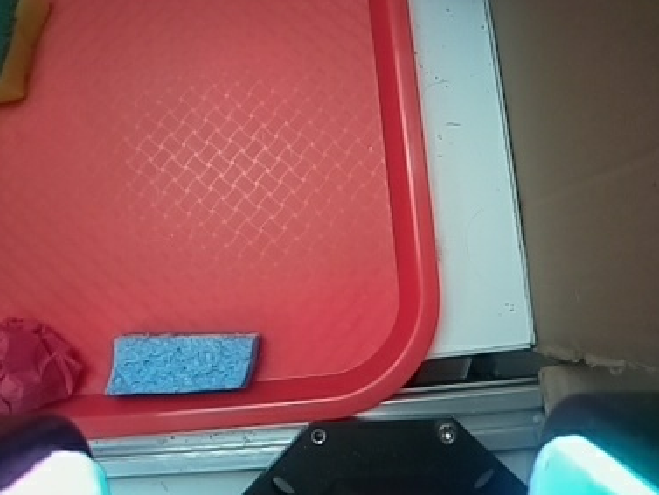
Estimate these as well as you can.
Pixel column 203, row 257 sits 31 cm from the camera.
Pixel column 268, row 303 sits 31 cm from the camera.
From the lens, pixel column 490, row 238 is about 32 cm away.
